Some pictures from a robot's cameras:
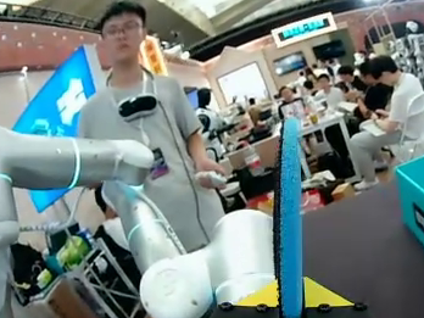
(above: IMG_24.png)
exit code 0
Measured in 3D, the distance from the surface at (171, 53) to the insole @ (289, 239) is 6.65 meters.
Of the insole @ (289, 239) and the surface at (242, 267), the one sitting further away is the surface at (242, 267).
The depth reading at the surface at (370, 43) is 5.06 meters.
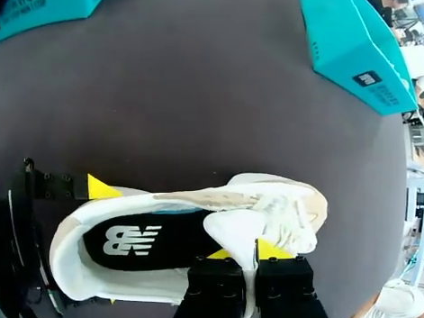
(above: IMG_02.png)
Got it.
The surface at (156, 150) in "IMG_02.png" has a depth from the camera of 0.21 meters.
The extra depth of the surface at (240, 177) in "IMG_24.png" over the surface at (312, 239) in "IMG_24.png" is 1.89 meters.
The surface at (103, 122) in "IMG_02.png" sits 0.19 meters from the camera.
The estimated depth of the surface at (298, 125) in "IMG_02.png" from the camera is 0.27 meters.
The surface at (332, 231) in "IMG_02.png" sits 0.28 meters from the camera.
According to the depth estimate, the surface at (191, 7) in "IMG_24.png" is 5.98 meters from the camera.
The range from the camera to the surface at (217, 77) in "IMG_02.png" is 0.24 meters.
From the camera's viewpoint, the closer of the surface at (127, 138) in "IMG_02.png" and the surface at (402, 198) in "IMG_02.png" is the surface at (127, 138) in "IMG_02.png".
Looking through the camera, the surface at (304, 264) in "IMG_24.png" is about 0.51 meters away.
